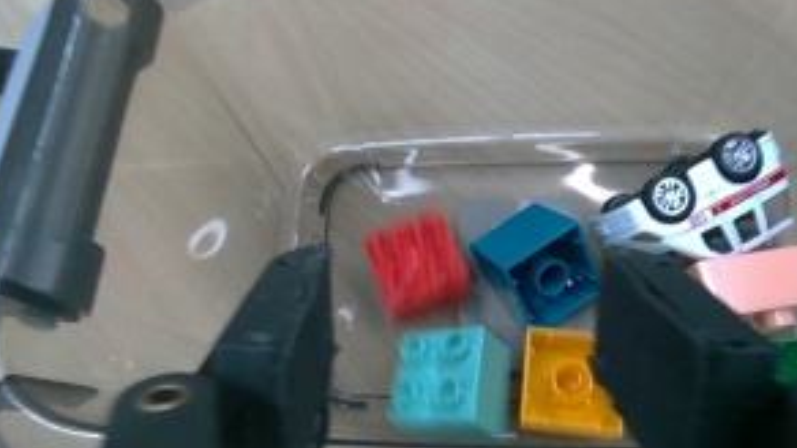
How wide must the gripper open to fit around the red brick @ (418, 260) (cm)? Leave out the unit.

3.3

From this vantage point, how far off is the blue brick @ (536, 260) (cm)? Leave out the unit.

20.9

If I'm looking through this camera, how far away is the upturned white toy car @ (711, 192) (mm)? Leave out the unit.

193

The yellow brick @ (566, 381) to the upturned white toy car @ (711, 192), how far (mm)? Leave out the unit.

78

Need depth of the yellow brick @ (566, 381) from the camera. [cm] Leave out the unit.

19.5

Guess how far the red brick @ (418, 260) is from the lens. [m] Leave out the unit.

0.215

